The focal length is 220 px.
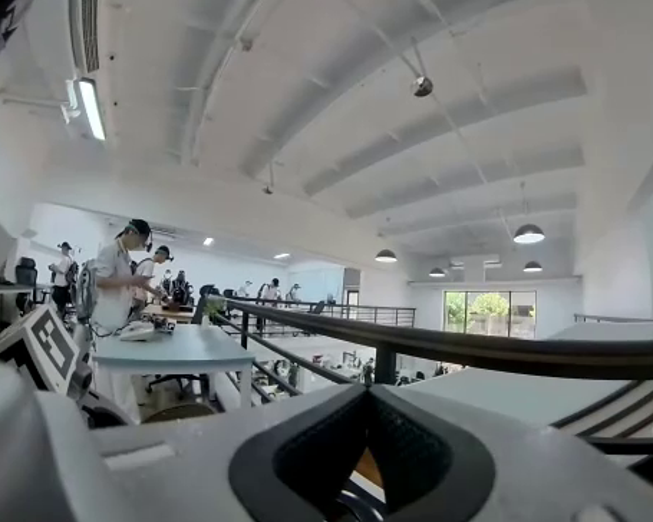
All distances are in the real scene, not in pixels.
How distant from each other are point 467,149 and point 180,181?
507.1 cm

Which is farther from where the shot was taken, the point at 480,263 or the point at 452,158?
the point at 480,263

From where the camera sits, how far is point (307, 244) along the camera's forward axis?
553.9cm

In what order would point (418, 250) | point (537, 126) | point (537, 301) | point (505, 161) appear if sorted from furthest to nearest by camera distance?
point (418, 250)
point (537, 301)
point (505, 161)
point (537, 126)

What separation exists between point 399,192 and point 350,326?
188.88 inches

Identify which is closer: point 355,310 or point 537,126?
point 537,126

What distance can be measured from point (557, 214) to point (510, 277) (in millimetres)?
2113

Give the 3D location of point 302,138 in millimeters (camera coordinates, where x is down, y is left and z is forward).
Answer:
(-2179, 486, 3684)

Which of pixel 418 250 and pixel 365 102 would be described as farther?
pixel 418 250

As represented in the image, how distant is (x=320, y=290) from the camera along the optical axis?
6170 mm

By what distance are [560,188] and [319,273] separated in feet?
20.57

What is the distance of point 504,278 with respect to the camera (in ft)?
15.45

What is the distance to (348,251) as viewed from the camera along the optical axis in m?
5.93

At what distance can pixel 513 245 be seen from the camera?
466.7 cm

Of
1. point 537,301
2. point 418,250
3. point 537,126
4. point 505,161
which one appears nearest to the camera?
point 537,126

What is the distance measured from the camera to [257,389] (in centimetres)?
136.1

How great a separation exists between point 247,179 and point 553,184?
641.6 cm

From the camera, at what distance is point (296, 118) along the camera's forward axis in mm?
3121

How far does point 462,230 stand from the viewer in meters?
5.11

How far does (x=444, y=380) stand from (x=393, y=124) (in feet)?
11.80

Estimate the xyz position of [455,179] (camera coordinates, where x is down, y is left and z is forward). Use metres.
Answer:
(-1.740, -2.591, 3.856)

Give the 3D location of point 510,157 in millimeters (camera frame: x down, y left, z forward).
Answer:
(-1943, -3124, 2810)

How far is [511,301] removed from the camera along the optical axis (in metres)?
4.42
